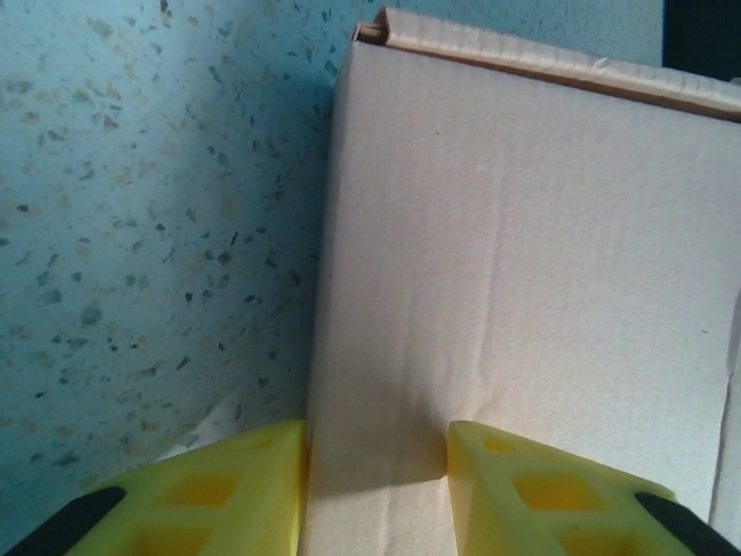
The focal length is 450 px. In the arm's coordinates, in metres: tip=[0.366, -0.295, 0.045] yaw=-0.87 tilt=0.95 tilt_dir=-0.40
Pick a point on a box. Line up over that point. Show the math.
Box: at (530, 266)
Where the gripper would land: (376, 443)
Error right in the image ~ 0.023 m
Error up in the image ~ 0.037 m
Image right, in the arm's axes = (cos(yaw), sin(yaw)) = (cos(-0.87), sin(-0.87)) = (0.645, -0.764)
Image up, in the arm's axes = (-sin(yaw), cos(yaw)) = (0.764, 0.645)
Move = error right * image right + error up * image up = 0.023 * (0.645, -0.764) + 0.037 * (0.764, 0.645) = (0.043, 0.006) m
Target = tip + move = (0.366, -0.295) + (0.043, 0.006) = (0.409, -0.289) m
Length of the move = sqrt(0.043**2 + 0.006**2) = 0.043 m
Lined up before the move (within 0.02 m)? 0.043 >= 0.02, so no
